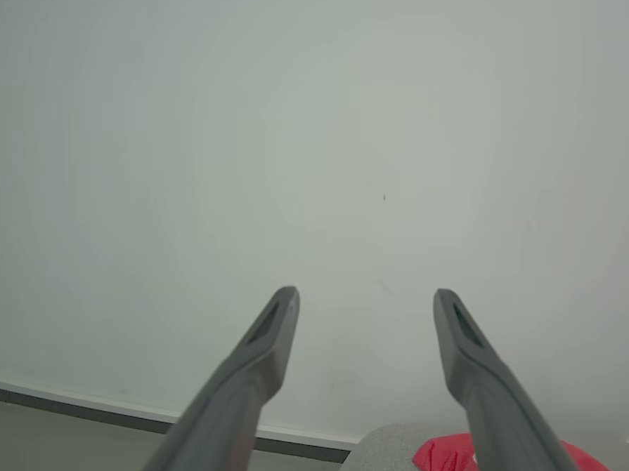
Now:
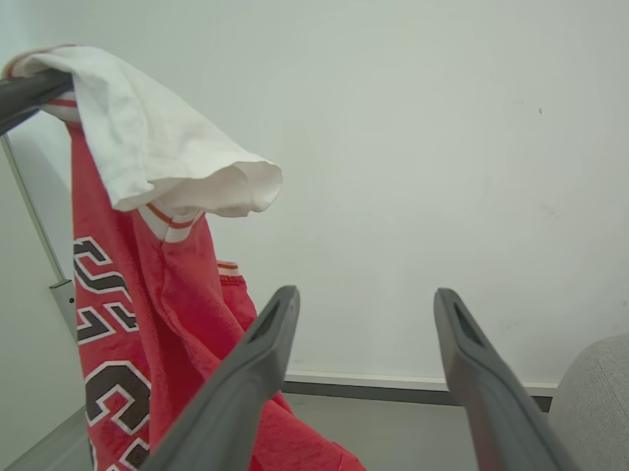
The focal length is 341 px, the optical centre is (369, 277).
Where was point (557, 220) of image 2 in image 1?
[388, 297]
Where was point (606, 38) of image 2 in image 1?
[443, 149]
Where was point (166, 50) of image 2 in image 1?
[10, 31]
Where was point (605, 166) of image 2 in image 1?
[432, 258]
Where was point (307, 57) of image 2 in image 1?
[165, 85]
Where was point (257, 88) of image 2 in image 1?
[106, 99]
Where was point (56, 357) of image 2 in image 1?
out of view
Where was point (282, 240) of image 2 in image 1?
[116, 262]
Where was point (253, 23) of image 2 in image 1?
[111, 33]
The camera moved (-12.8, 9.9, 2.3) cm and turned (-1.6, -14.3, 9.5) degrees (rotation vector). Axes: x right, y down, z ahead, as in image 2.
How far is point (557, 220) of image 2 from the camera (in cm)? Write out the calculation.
Same point in image 1: (388, 297)
Lens distortion: small
Without the rotation = (388, 297) rotated by (1.6, 14.3, -9.5) degrees = (478, 277)
Disparity in x = 478 - 557 = -79 px
Pixels from centre = 478 - 369 = 109 px
Depth = (focal length * move right - pixels from centre * move ahead) / disparity = (341 * (-12.8) - 109 * 2.3) / (-79) = (-4364.8 - 250.7) / (-79) = -4615.5 / (-79) = 58.4 cm
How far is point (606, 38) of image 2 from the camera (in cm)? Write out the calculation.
Same point in image 1: (443, 149)
Lens distortion: too large to triangulate
Depth ~ 46.3 cm
